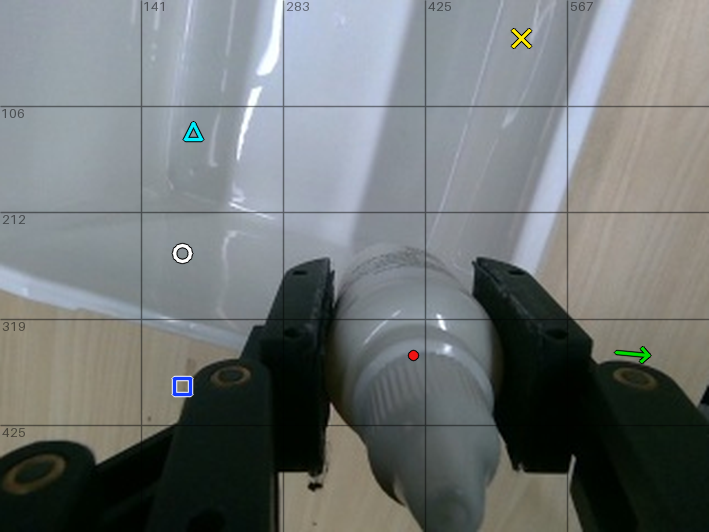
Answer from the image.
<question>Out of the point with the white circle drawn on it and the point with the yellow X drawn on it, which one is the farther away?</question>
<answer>the point with the yellow X drawn on it</answer>
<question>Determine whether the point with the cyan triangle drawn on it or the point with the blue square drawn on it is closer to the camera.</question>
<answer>the point with the cyan triangle drawn on it</answer>
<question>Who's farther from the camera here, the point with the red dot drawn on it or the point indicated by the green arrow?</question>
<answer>the point indicated by the green arrow</answer>
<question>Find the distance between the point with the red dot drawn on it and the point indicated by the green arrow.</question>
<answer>24.3 cm</answer>
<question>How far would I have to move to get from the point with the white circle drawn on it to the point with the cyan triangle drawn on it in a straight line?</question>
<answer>9.0 cm</answer>
